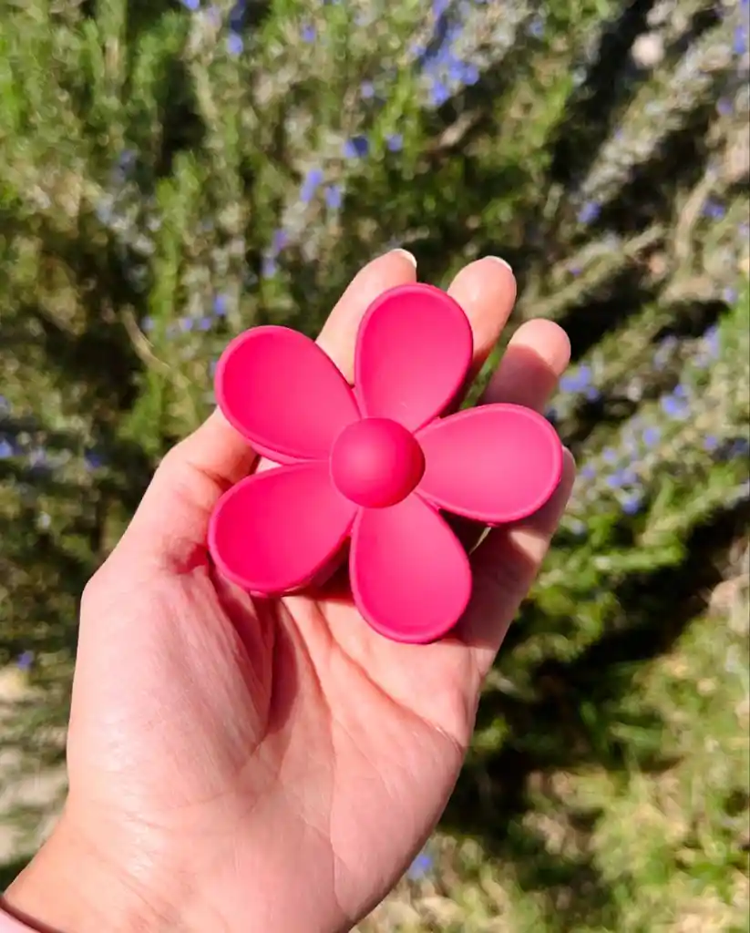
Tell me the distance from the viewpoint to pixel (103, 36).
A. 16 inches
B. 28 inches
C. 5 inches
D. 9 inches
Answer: A
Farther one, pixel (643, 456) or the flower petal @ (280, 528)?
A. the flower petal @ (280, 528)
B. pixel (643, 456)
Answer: B
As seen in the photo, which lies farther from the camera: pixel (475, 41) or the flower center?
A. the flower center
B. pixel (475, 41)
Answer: B
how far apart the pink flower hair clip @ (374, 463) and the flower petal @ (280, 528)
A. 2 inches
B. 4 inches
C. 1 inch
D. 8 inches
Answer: C
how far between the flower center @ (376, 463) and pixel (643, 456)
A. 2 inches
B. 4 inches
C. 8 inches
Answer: B
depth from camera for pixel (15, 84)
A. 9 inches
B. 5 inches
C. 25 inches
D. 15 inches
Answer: D
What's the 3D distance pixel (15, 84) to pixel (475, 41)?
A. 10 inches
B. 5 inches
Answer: B
